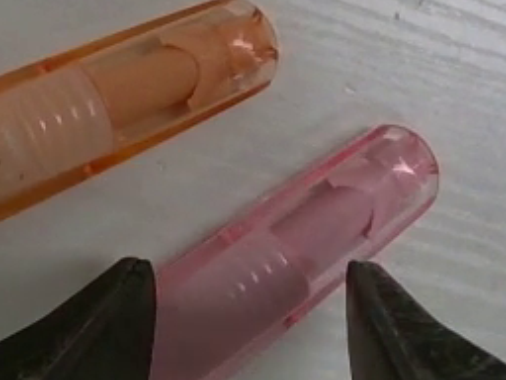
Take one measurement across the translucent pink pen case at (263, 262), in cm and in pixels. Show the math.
True span: about 2.5 cm
Endpoints: (229, 221), (305, 312)
Apparent span = sqrt((305 - 229)^2 + (312 - 221)^2) = 119 px
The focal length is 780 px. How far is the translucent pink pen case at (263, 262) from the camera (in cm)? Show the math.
Distance = focal length * true span / apparent span = 780 * 2.5 / 119 = 16.4 cm
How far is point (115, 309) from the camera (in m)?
0.116
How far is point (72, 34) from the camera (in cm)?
16.0
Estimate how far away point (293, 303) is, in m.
0.163
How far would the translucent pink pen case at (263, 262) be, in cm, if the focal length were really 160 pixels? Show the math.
Distance = focal length * true span / apparent span = 160 * 2.5 / 119 = 3.4 cm
